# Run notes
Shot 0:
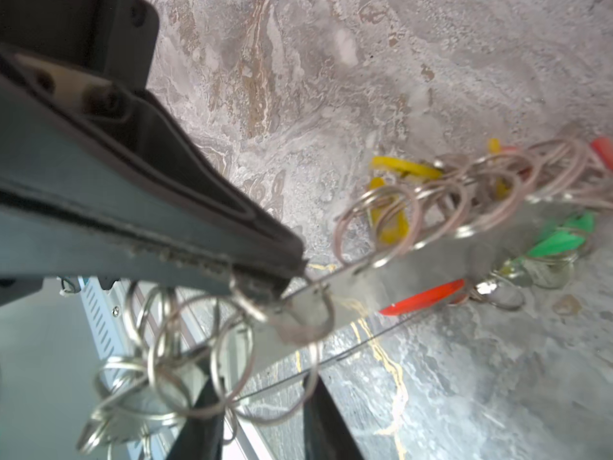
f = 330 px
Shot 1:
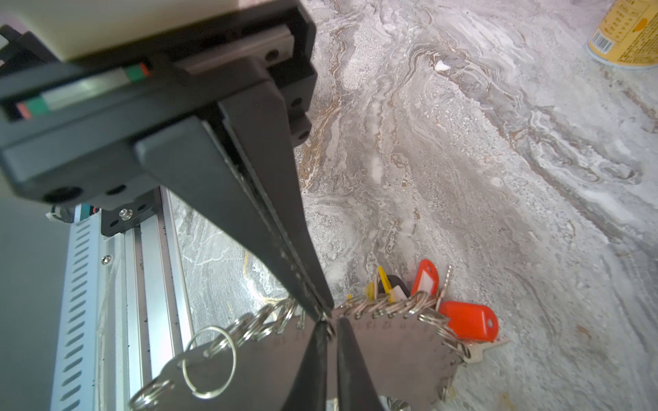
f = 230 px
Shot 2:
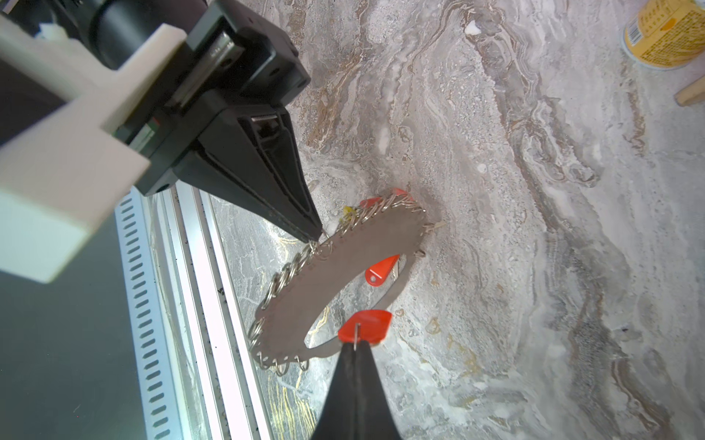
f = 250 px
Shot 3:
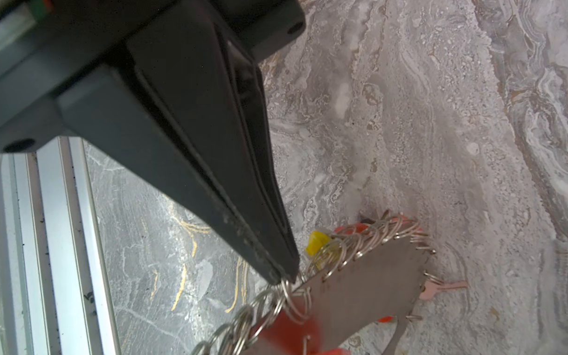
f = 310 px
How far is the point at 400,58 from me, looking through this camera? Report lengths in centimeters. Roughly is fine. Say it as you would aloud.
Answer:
twenty-eight centimetres
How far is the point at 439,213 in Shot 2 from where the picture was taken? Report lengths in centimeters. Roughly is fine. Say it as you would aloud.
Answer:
twenty-seven centimetres
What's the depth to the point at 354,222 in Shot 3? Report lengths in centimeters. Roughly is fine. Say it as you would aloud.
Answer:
twenty-four centimetres
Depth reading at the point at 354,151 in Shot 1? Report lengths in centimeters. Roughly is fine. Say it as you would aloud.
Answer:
twenty-seven centimetres
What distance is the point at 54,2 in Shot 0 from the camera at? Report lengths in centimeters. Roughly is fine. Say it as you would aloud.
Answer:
eight centimetres
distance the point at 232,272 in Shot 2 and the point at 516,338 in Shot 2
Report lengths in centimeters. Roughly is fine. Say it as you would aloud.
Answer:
thirty centimetres
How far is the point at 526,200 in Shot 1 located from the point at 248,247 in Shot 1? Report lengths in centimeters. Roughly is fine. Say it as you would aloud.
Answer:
twenty-four centimetres
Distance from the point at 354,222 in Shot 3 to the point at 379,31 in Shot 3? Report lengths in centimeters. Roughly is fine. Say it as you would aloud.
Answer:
seventeen centimetres
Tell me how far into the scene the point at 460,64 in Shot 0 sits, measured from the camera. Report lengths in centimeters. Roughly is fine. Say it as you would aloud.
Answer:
nineteen centimetres
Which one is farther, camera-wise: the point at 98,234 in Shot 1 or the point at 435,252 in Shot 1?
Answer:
the point at 98,234 in Shot 1
